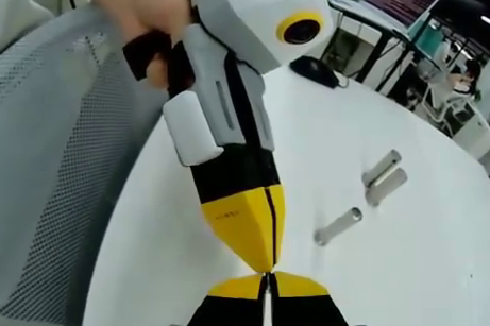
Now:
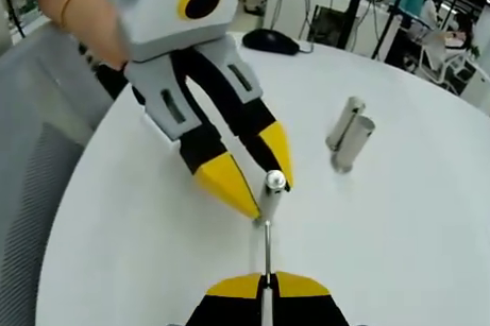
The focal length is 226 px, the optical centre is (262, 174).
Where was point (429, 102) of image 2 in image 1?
[434, 149]
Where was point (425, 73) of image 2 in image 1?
[426, 110]
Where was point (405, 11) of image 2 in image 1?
[421, 49]
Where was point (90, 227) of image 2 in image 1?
[160, 231]
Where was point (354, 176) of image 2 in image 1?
[379, 210]
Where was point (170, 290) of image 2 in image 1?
hidden
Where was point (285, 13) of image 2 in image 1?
hidden
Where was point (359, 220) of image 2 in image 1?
[381, 245]
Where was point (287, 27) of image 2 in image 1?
hidden
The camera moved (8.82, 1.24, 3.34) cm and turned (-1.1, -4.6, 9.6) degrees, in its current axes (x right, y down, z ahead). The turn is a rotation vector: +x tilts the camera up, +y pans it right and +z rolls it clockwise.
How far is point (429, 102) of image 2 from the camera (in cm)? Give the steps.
Match in image 1: (434, 149)
Lens distortion: too large to triangulate
Depth: about 40.1 cm
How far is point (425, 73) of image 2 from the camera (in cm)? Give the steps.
Match in image 1: (426, 110)
Lens distortion: too large to triangulate
Depth: about 160.0 cm
